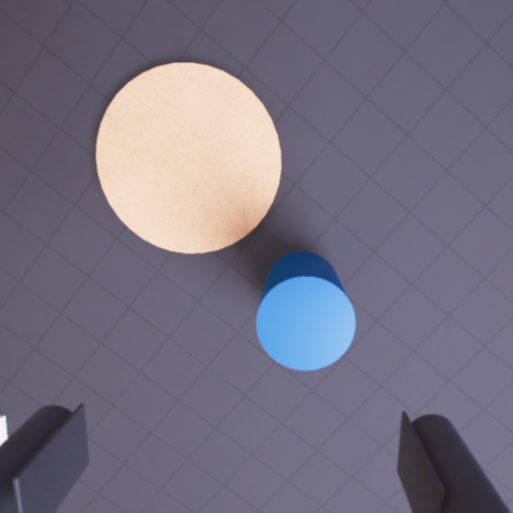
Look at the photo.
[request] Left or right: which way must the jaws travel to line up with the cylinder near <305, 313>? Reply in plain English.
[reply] Relative to my fingers, the cylinder near <305, 313> is on my right.
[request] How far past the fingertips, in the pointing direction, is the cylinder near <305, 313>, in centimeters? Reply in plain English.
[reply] Looking down the gripper's axis, the fingertips are behind the cylinder near <305, 313> by 7.1 centimeters.
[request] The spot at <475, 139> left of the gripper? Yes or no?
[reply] No.
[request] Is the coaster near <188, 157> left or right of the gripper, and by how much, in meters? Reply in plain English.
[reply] Relative to the jaws, the side-to-side position of the coaster near <188, 157> is 0.040 meters to the left.
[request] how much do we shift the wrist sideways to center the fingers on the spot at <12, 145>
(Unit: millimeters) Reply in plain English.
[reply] The side-to-side move that centers the gripper on the spot at <12, 145> is 135 millimeters to the left.
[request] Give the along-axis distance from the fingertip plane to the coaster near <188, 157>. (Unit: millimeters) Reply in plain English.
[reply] Along the gripper's pointing direction, the coaster near <188, 157> lies ahead of the fingertips by 123 millimeters.
